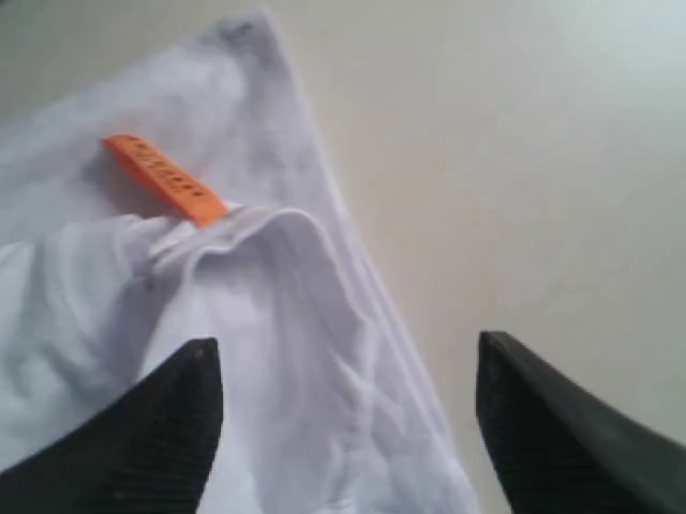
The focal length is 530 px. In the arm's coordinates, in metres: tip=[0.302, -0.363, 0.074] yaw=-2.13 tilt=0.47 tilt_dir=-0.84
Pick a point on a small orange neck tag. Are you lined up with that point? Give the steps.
Small orange neck tag: pixel (166, 182)
Spot straight below the gripper: (316, 338)
Error right in the picture ≈ -0.054 m
Error up in the picture ≈ 0.057 m
Picture right, in the arm's axes = (cos(yaw), sin(yaw)) = (cos(-2.13), sin(-2.13)) = (-0.531, -0.848)
Picture up, in the arm's axes = (-sin(yaw), cos(yaw)) = (0.848, -0.531)
Move = error right * picture right + error up * picture up = -0.054 * (-0.531, -0.848) + 0.057 * (0.848, -0.531) = (0.077, 0.016) m
New position = tip + move = (0.302, -0.363) + (0.077, 0.016) = (0.379, -0.347) m
Length of the move = sqrt(0.077^2 + 0.016^2) = 0.079 m
Lined up (within 0.02 m)? 0.079 >= 0.02, so no
